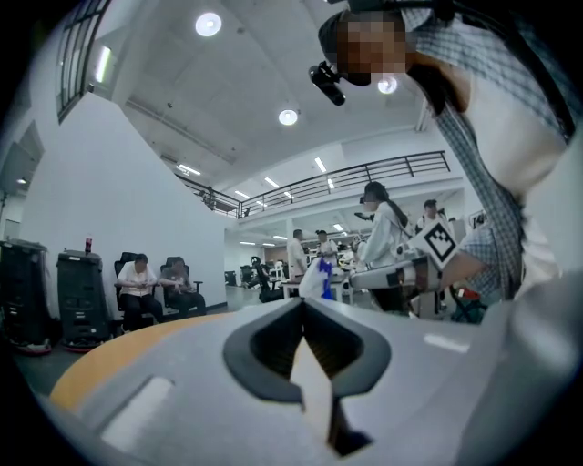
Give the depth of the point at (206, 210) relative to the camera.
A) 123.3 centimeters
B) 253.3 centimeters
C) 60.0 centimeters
B) 253.3 centimeters

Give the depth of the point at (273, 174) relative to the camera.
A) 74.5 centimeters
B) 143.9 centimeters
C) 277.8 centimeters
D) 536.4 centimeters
D) 536.4 centimeters

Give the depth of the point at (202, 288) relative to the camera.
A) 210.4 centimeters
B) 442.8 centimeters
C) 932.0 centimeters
A) 210.4 centimeters

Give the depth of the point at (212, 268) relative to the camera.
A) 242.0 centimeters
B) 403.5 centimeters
A) 242.0 centimeters

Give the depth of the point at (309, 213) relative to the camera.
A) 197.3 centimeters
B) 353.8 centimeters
B) 353.8 centimeters

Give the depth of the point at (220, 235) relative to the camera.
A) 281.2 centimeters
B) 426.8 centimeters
A) 281.2 centimeters

